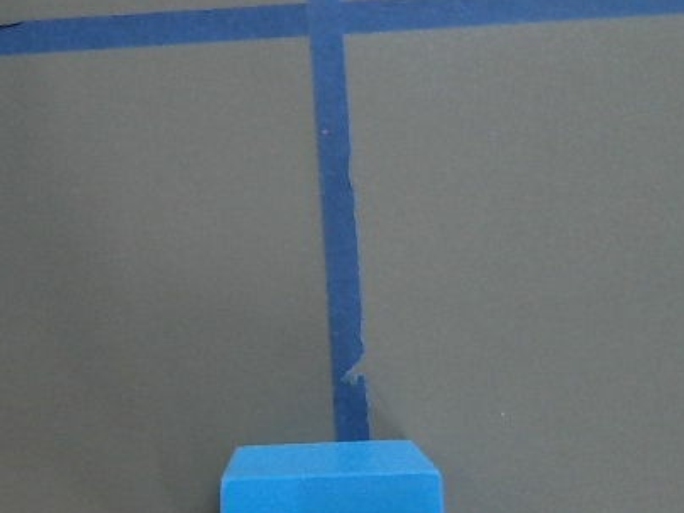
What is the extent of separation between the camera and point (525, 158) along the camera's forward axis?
0.772 ft

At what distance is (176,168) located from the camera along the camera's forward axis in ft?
0.746

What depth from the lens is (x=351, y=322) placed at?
0.748 ft

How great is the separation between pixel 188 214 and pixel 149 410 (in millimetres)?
58

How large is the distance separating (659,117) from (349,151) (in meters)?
0.093

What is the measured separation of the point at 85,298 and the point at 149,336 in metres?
0.021

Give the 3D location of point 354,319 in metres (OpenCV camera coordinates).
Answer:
(0.004, 0.018, 0.228)

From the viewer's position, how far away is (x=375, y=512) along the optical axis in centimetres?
17.3

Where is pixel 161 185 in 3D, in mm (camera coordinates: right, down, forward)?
(-53, -21, 227)

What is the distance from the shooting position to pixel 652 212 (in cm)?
23.7

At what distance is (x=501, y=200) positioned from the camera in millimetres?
234

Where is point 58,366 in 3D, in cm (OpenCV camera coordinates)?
(-8.1, 3.2, 22.1)

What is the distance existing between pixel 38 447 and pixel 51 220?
0.214 ft

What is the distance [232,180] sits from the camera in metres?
0.228

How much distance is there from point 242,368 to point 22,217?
0.077m

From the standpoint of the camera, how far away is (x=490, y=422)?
0.229m

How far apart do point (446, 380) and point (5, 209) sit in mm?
137

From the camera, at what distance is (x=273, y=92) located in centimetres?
23.1
